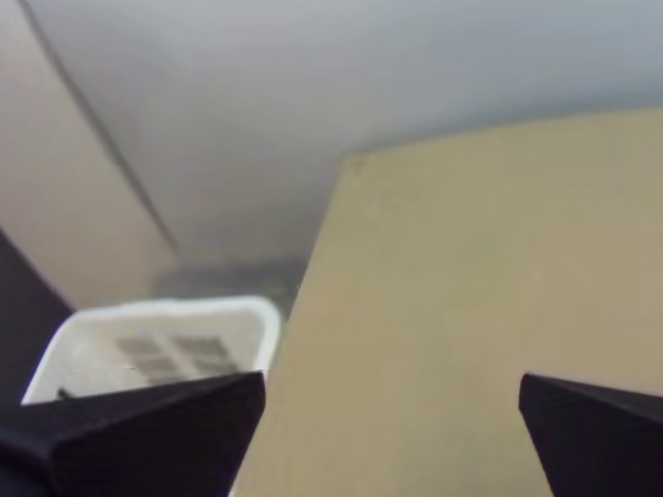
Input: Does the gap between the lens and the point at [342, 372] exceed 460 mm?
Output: nope
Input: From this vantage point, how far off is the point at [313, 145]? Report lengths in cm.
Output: about 59.2 cm
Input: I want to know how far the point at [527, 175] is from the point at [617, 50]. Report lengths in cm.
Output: about 21.2 cm
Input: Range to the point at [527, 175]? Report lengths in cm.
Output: about 40.5 cm
